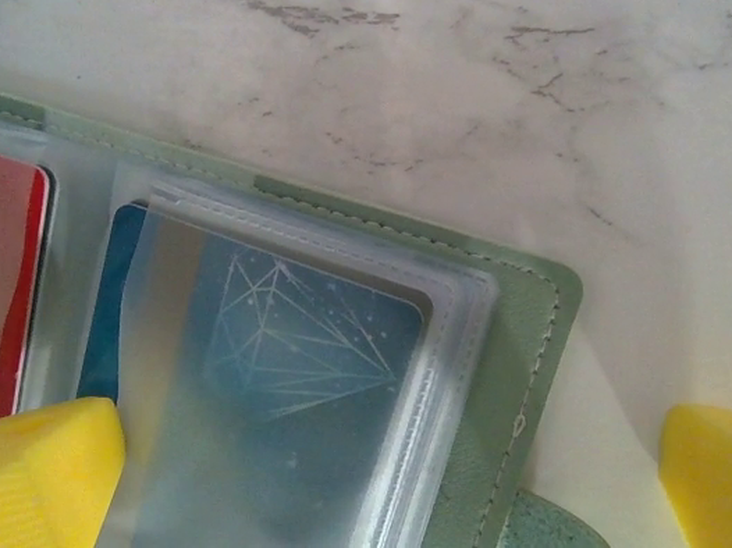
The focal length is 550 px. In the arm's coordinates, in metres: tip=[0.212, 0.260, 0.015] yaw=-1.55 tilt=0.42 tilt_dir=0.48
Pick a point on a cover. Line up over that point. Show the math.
Cover: at (521, 341)
Spot straight below the gripper: (391, 430)
Gap right in the picture ≈ 0.022 m
Gap up in the picture ≈ 0.015 m
Picture right, in the arm's axes = (cos(yaw), sin(yaw)) = (cos(-1.55), sin(-1.55)) = (0.021, -1.000)
Picture up, in the arm's axes = (-sin(yaw), cos(yaw)) = (1.000, 0.021)
Move = gap right · picture right + gap up · picture up = 0.022 · (0.021, -1.000) + 0.015 · (1.000, 0.021) = (0.015, -0.022) m
Target = tip + move = (0.212, 0.260) + (0.015, -0.022) = (0.227, 0.238) m
Length of the move = √(0.015² + (-0.022)²) = 0.027 m
Lined up before the move (within 0.02 m)? 0.027 ≥ 0.02, so no
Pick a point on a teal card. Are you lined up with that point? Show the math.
Teal card: at (292, 355)
Spot straight below the gripper: (391, 430)
Gap right in the picture ≈ -0.016 m
Gap up in the picture ≈ 0.013 m
Picture right, in the arm's axes = (cos(yaw), sin(yaw)) = (cos(-1.55), sin(-1.55)) = (0.021, -1.000)
Picture up, in the arm's axes = (-sin(yaw), cos(yaw)) = (1.000, 0.021)
Move = gap right · picture right + gap up · picture up = -0.016 · (0.021, -1.000) + 0.013 · (1.000, 0.021) = (0.013, 0.016) m
Target = tip + move = (0.212, 0.260) + (0.013, 0.016) = (0.225, 0.276) m
Length of the move = √(0.013² + 0.016²) = 0.021 m
Lined up (within 0.02 m)? 0.021 ≥ 0.02, so no
